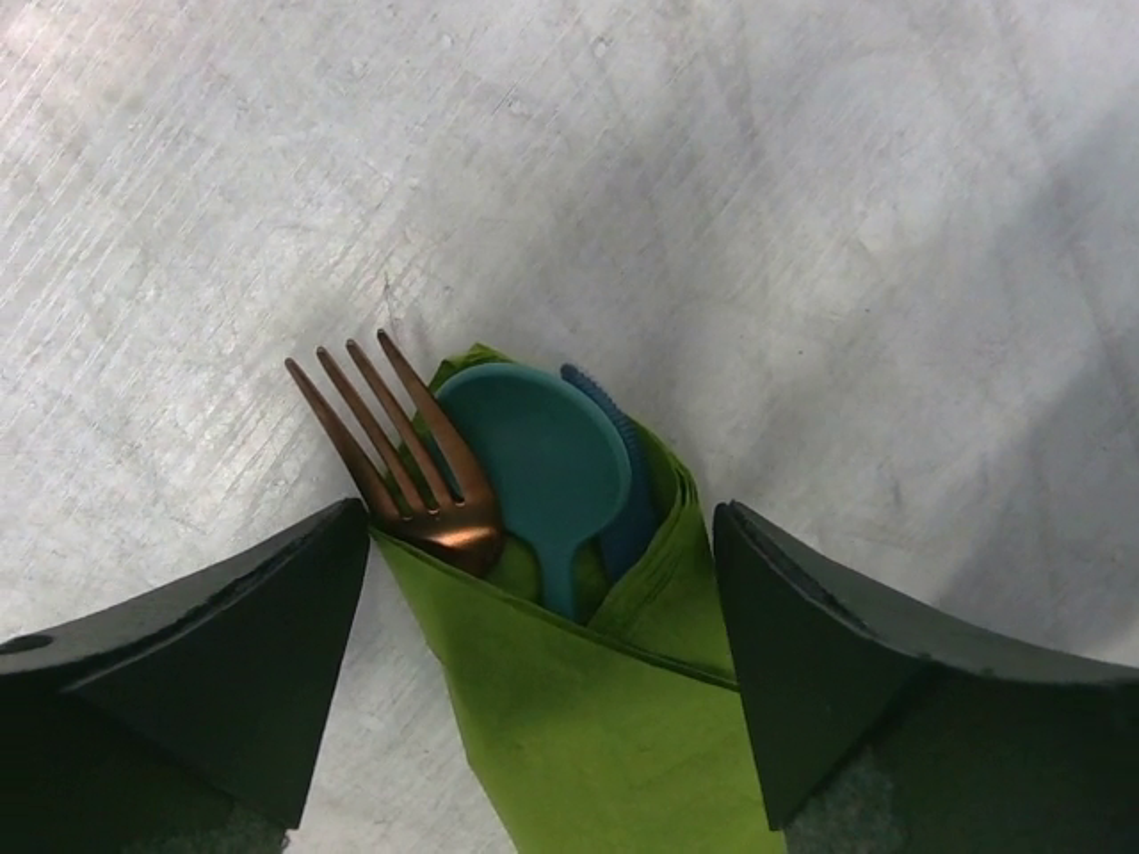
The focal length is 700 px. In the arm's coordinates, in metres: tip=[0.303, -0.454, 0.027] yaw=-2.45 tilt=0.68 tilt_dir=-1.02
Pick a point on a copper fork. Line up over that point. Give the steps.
Copper fork: at (456, 529)
Going straight down, the gripper lands at: (542, 515)
Error right in the image ≈ -0.018 m
Error up in the image ≈ -0.002 m
Image right, in the arm's axes = (cos(yaw), sin(yaw)) = (cos(-2.45), sin(-2.45)) = (-0.770, -0.638)
Image up, in the arm's axes = (-sin(yaw), cos(yaw)) = (0.638, -0.770)
Move = error right × image right + error up × image up = -0.018 × (-0.770, -0.638) + (-0.002) × (0.638, -0.770) = (0.013, 0.013) m
Target = tip + move = (0.303, -0.454) + (0.013, 0.013) = (0.316, -0.441) m
Distance to move = √(0.013² + 0.013²) = 0.018 m
Lined up before the move (within 0.02 m)? 0.018 < 0.02, so yes
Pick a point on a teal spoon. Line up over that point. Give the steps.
Teal spoon: at (552, 454)
Going straight down, the gripper lands at: (542, 515)
Error right in the image ≈ 0.001 m
Error up in the image ≈ 0.016 m
Image right, in the arm's axes = (cos(yaw), sin(yaw)) = (cos(-2.45), sin(-2.45)) = (-0.770, -0.638)
Image up, in the arm's axes = (-sin(yaw), cos(yaw)) = (0.638, -0.770)
Move = error right × image right + error up × image up = 0.001 × (-0.770, -0.638) + 0.016 × (0.638, -0.770) = (0.009, -0.013) m
Target = tip + move = (0.303, -0.454) + (0.009, -0.013) = (0.312, -0.467) m
Distance to move = √(0.009² + (-0.013)²) = 0.016 m
Lined up before the move (within 0.02 m)? 0.016 < 0.02, so yes
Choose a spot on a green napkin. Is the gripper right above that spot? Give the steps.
Green napkin: at (602, 728)
Going straight down, the gripper lands at: (542, 515)
Error right in the image ≈ 0.013 m
Error up in the image ≈ -0.048 m
Image right, in the arm's axes = (cos(yaw), sin(yaw)) = (cos(-2.45), sin(-2.45)) = (-0.770, -0.638)
Image up, in the arm's axes = (-sin(yaw), cos(yaw)) = (0.638, -0.770)
Move = error right × image right + error up × image up = 0.013 × (-0.770, -0.638) + (-0.048) × (0.638, -0.770) = (-0.041, 0.029) m
Target = tip + move = (0.303, -0.454) + (-0.041, 0.029) = (0.262, -0.425) m
Distance to move = √((-0.041)² + 0.029²) = 0.050 m
Lined up (within 0.02 m)? 0.050 ≥ 0.02, so no
